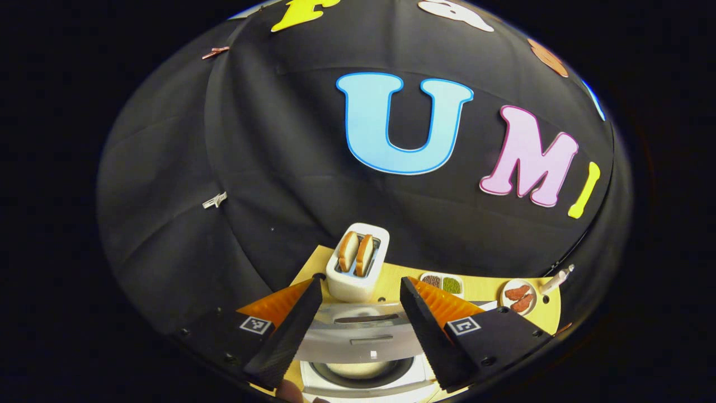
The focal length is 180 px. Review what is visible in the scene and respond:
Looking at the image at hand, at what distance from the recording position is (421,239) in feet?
1.810

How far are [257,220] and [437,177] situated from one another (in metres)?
0.674

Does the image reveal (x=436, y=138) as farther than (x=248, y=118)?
No

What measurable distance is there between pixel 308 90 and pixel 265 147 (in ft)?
0.781

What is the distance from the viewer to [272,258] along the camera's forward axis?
753 mm

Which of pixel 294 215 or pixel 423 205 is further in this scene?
pixel 294 215

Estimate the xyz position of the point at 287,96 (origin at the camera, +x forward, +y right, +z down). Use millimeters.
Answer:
(382, -199, -342)

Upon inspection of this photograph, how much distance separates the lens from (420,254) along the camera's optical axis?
1.924 ft

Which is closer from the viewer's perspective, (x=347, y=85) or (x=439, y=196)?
(x=347, y=85)

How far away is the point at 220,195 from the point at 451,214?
0.807m

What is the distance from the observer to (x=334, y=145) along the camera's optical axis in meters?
0.452

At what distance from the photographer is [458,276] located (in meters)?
0.519

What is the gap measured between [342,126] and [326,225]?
1.211ft

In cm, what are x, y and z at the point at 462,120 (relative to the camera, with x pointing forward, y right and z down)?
(32.8, 24.7, -22.9)

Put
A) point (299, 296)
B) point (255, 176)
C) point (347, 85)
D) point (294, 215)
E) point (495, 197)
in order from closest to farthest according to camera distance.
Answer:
point (299, 296) → point (347, 85) → point (495, 197) → point (255, 176) → point (294, 215)

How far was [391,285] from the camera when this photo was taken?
0.517 m

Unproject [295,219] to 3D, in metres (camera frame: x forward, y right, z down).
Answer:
(0.629, -0.237, 0.060)

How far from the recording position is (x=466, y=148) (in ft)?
1.187

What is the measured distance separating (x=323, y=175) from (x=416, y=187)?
0.874ft

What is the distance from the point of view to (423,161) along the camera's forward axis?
0.416m

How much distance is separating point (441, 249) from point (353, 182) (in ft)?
1.283

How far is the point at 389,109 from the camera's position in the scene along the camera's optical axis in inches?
14.31

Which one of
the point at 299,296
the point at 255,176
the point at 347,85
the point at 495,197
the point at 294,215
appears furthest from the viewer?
the point at 294,215
